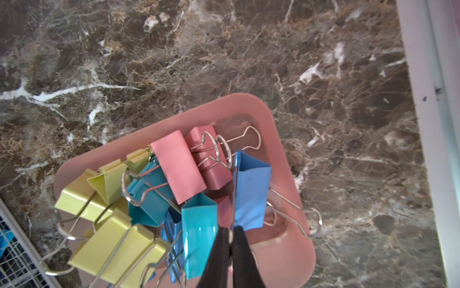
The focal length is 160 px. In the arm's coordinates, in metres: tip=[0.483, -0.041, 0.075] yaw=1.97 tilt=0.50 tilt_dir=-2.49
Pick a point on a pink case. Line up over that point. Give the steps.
Pink case: at (283, 250)
Where the gripper would land: (232, 223)
Offset right in the image ≈ 0.043 m
Offset up in the image ≈ -0.040 m
Image right, in the arm's axes = (cos(yaw), sin(yaw)) = (cos(1.97), sin(1.97)) = (-0.389, 0.921)
Image up, in the arm's axes = (-sin(yaw), cos(yaw)) = (-0.921, -0.389)
Move = offset right · image right + offset up · image up = 0.043 · (-0.389, 0.921) + (-0.040) · (-0.921, -0.389) = (0.020, 0.055) m
New position = tip + move = (0.483, -0.041) + (0.020, 0.055) = (0.503, 0.014) m
Length of the move = √(0.020² + 0.055²) = 0.059 m
Lined up already (within 0.02 m)? 0.059 ≥ 0.02, so no
